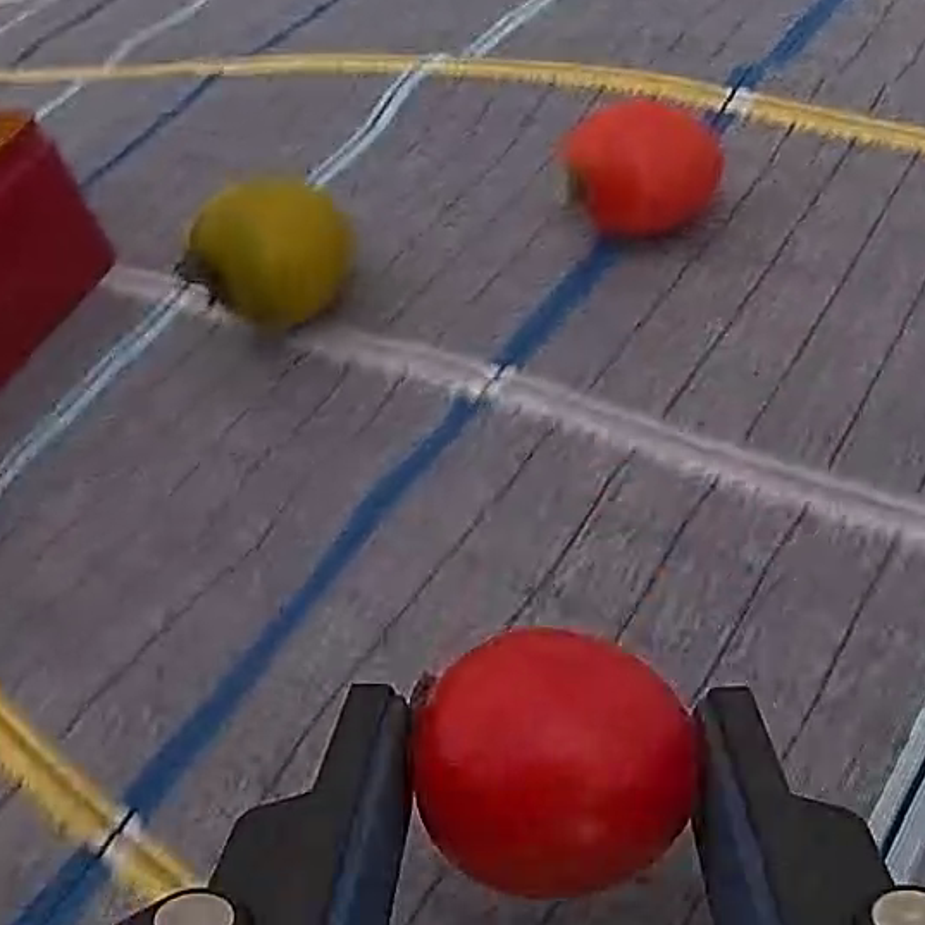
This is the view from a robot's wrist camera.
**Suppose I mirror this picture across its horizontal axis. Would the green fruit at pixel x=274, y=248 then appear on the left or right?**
Left.

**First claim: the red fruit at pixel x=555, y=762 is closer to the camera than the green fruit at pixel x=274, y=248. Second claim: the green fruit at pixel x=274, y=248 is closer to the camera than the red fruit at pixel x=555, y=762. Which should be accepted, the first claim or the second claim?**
The first claim.

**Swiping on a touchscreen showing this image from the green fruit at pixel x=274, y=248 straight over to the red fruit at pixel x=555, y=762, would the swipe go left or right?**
Right.

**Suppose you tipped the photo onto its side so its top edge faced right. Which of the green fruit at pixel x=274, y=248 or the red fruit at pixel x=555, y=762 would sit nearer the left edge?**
The red fruit.

